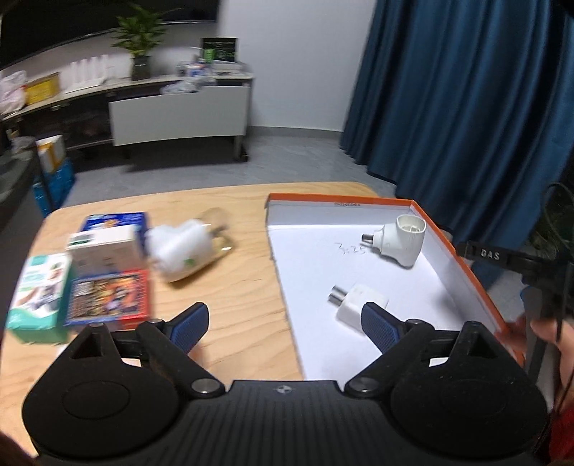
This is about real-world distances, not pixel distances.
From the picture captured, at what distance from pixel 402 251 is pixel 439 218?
1034 mm

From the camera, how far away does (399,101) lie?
45.21 inches

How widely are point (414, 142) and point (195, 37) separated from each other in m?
1.295

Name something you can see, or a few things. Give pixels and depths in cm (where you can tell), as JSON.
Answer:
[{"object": "glass bottle", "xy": [183, 251]}, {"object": "wooden table", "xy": [233, 287], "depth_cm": 27.2}, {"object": "square white charger", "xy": [359, 303]}]

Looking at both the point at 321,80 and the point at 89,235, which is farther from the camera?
the point at 321,80

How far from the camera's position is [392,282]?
0.999 ft

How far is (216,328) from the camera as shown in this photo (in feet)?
0.764

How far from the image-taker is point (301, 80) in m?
1.414

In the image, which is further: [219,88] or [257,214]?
[219,88]

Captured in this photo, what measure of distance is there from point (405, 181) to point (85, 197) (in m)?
1.540

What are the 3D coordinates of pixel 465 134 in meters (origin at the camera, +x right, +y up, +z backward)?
(0.745, 0.467, -0.859)

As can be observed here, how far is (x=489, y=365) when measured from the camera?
5.6 centimetres

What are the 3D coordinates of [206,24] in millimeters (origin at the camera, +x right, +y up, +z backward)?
(-435, 1199, -1017)

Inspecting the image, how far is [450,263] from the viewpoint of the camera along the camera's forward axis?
0.985ft

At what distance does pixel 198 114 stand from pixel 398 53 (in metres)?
1.104

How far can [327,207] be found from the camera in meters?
0.351

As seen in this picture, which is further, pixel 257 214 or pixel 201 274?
pixel 257 214

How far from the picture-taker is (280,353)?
0.737 feet
